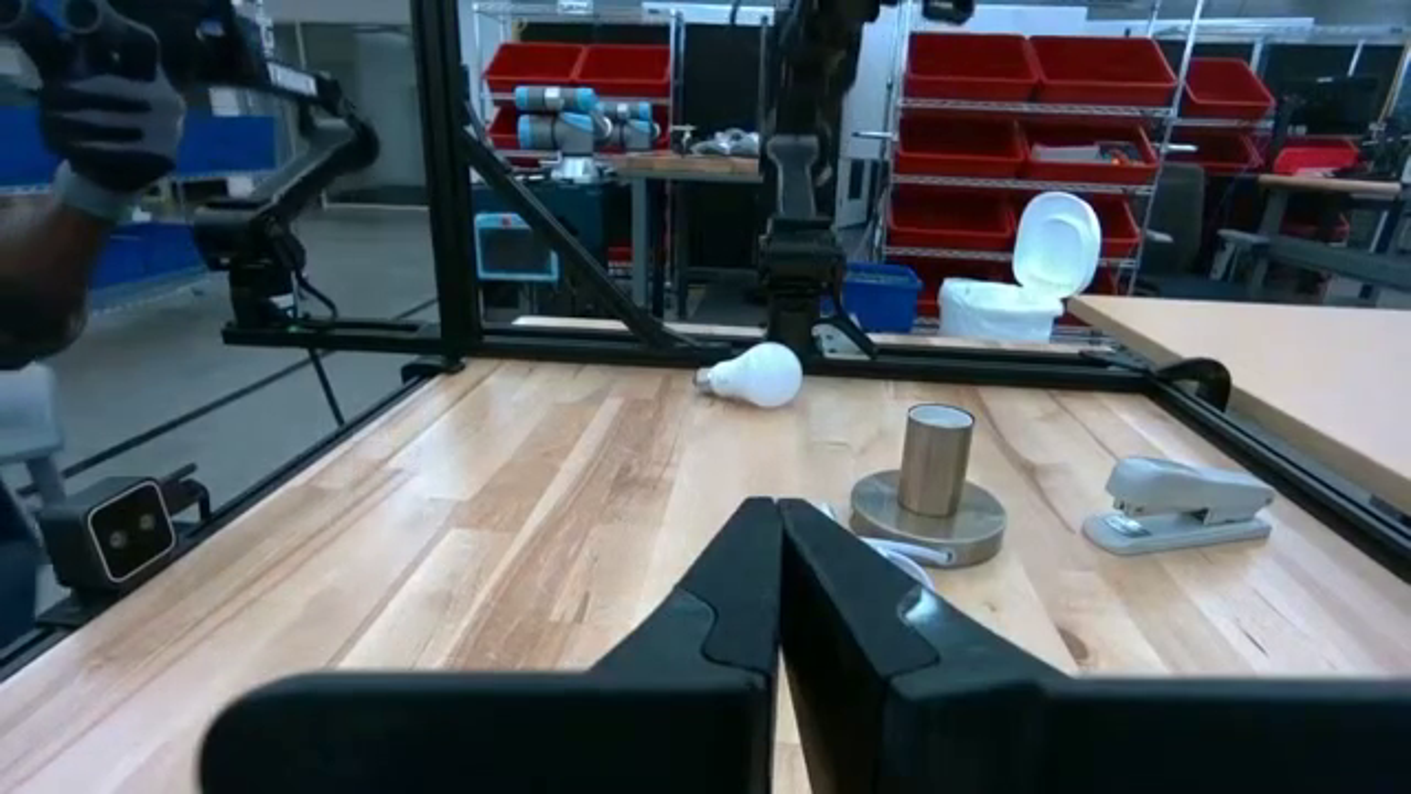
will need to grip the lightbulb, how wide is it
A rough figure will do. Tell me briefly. Approximately 0.05 m.
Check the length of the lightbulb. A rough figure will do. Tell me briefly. I make the lightbulb about 0.08 m.
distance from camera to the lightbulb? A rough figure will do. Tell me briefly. That's 0.64 m.
